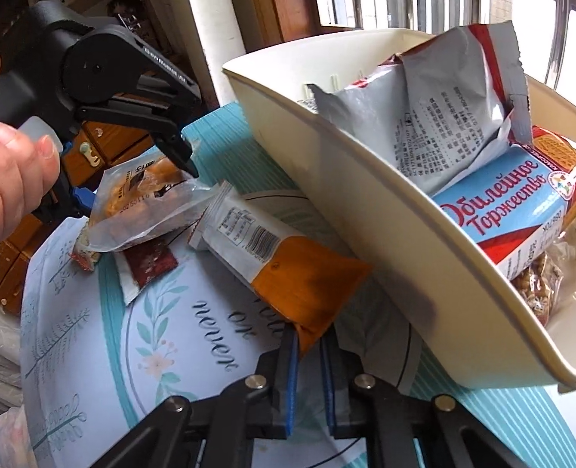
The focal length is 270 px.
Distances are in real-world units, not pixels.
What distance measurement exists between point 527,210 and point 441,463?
0.114 metres

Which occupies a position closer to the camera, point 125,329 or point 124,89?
point 124,89

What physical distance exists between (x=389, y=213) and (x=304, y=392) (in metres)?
0.103

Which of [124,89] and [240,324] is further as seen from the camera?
[240,324]

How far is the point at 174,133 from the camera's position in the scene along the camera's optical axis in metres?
0.146

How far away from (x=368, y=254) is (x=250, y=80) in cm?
13.3

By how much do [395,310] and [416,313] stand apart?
0.031m

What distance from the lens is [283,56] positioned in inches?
9.02

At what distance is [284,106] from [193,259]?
0.130 metres

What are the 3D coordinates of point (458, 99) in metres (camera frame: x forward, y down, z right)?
(0.077, -0.055, 0.064)

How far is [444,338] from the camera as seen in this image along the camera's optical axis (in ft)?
0.301

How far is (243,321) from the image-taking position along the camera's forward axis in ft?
0.516

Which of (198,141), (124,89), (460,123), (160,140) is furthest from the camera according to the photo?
(198,141)

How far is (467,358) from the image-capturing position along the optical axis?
0.257 ft

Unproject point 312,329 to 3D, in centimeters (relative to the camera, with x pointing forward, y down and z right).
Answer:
(10.6, 4.0, 1.0)

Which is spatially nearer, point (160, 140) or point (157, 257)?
point (160, 140)

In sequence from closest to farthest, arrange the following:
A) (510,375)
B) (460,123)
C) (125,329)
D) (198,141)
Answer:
(510,375)
(460,123)
(125,329)
(198,141)

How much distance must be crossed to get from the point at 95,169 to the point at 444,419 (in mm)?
910

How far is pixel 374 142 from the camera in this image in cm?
10.1

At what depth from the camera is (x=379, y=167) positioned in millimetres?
80

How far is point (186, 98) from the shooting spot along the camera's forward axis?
129 millimetres

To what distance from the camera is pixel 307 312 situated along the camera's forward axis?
0.110 metres

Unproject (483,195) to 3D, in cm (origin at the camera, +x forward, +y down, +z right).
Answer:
(10.3, -2.2, 9.5)
